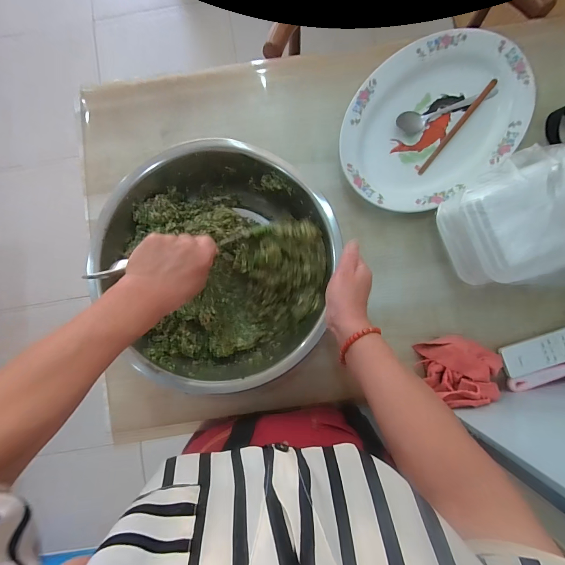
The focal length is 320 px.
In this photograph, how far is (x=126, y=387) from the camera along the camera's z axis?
53.8 cm

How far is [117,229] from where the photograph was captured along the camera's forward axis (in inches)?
18.51

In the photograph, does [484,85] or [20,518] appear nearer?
[20,518]

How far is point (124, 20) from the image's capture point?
150.4 centimetres

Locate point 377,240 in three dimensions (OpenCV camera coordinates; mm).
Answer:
(165, -73, 553)

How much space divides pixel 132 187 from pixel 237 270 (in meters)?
0.193

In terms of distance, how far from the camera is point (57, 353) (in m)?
0.273

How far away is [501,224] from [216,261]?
0.393m

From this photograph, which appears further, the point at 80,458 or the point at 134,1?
the point at 134,1

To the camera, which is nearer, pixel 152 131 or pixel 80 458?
pixel 80 458

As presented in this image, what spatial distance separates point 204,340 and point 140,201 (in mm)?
234

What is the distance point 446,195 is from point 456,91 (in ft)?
0.640

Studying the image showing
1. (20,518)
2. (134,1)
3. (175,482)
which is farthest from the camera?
(134,1)

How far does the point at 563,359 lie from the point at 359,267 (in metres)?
0.408

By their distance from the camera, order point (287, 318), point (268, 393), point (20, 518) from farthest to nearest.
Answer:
point (268, 393), point (287, 318), point (20, 518)

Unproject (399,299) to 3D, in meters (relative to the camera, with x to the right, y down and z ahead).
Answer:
(0.202, 0.030, 0.552)

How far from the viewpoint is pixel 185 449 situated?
538 mm

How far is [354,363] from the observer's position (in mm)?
371

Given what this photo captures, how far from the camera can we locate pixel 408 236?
53.0cm

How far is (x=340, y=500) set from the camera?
0.778 feet

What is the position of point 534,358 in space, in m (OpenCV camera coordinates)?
(0.424, 0.128, 0.538)

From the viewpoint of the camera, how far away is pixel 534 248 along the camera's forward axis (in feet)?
1.331

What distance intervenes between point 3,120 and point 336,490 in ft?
6.590
